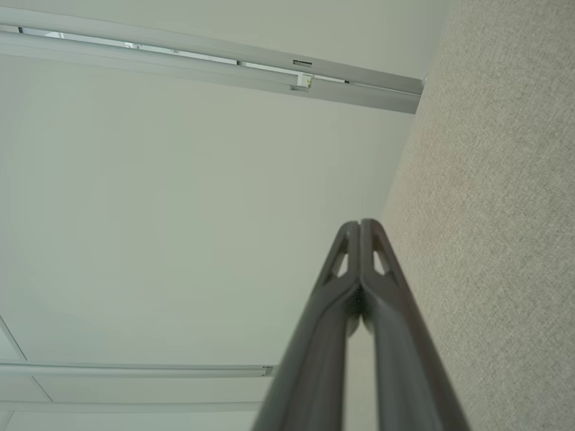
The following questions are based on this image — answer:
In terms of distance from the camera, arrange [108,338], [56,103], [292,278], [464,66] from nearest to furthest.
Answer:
[464,66] → [56,103] → [292,278] → [108,338]

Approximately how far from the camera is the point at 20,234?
0.900m

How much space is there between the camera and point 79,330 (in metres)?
1.121

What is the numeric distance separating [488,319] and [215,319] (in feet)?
3.254

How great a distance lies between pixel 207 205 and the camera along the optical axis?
2.788 feet

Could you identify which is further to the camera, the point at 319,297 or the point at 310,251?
the point at 310,251

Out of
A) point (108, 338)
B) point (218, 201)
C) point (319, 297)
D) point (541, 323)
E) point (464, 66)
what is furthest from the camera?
point (108, 338)

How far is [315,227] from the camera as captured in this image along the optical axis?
887 millimetres

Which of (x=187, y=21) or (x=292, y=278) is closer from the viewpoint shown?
(x=187, y=21)

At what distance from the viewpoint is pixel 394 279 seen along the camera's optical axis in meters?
0.079

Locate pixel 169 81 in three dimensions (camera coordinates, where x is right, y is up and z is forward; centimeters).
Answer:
(-21.6, 24.9, 68.1)

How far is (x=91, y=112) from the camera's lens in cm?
71.9

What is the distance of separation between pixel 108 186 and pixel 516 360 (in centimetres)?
82.9

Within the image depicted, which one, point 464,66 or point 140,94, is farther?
point 140,94

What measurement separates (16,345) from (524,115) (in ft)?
4.670

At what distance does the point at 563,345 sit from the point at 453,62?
245 mm

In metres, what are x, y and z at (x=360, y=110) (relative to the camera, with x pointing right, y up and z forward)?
(0.147, 0.217, 0.700)

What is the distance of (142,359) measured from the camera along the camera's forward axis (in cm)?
121.7

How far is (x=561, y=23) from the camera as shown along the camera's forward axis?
0.162 metres

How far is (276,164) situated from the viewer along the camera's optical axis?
2.562ft

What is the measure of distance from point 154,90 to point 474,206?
63.7 centimetres

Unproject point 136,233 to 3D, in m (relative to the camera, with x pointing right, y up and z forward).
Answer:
(-0.353, -0.041, 0.899)

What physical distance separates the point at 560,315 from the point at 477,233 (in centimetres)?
8.0
